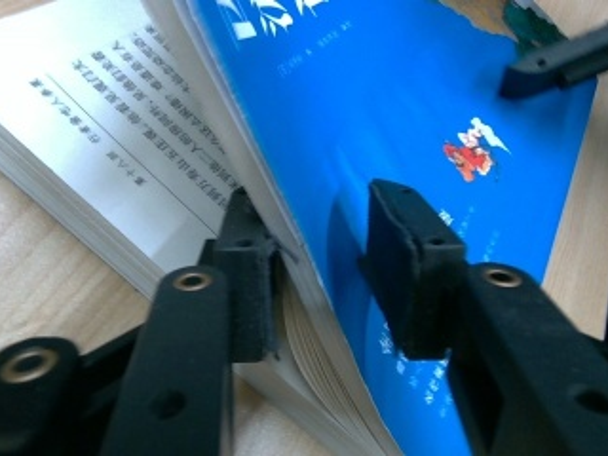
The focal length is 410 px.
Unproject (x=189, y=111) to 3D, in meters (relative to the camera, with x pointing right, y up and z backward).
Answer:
(-0.033, 0.033, -0.116)

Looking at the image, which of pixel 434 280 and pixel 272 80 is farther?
pixel 272 80

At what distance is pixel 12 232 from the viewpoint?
0.108 m

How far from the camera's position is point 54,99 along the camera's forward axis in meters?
0.106

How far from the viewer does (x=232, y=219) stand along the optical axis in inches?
3.46

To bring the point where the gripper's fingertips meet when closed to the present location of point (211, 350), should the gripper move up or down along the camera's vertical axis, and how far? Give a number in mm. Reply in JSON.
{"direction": "down", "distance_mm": 21}

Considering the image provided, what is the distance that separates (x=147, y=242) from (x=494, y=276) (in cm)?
7.9

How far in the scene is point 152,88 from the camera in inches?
4.74

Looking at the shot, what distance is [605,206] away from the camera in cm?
23.9

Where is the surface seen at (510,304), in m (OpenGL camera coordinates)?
(0.033, -0.012, -0.066)

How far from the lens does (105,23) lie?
0.121m

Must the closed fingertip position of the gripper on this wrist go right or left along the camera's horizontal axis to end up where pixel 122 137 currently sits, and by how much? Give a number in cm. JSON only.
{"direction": "left", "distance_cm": 5.1}

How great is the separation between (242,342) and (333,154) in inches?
2.61

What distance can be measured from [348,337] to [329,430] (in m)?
0.032

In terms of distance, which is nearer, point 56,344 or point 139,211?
point 56,344

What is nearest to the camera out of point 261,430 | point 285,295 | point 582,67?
point 285,295

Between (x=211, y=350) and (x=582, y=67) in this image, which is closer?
(x=211, y=350)

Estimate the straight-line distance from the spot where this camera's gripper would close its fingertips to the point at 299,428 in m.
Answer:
0.067

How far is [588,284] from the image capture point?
0.204 meters

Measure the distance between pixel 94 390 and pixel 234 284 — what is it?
0.093 ft

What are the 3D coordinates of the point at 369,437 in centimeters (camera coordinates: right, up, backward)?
(1.6, -5.1, -10.1)

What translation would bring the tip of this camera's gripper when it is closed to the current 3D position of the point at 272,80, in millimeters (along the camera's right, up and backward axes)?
(-10, 36, -6)

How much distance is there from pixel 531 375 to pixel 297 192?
65 millimetres

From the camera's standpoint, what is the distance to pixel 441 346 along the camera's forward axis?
0.082 meters

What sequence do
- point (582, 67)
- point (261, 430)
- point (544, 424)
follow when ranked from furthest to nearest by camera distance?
point (582, 67)
point (261, 430)
point (544, 424)

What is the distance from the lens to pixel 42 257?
109 mm

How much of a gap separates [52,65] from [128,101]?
0.021m
